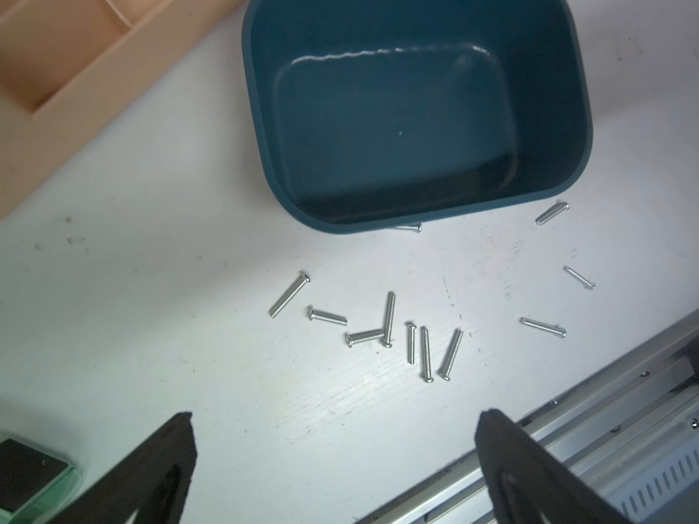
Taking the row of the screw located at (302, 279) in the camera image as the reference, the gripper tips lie below it.
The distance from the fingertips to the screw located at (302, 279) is 15.7 cm.
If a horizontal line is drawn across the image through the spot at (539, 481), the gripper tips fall above it.
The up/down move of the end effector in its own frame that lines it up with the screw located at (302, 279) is 3.7 cm down.
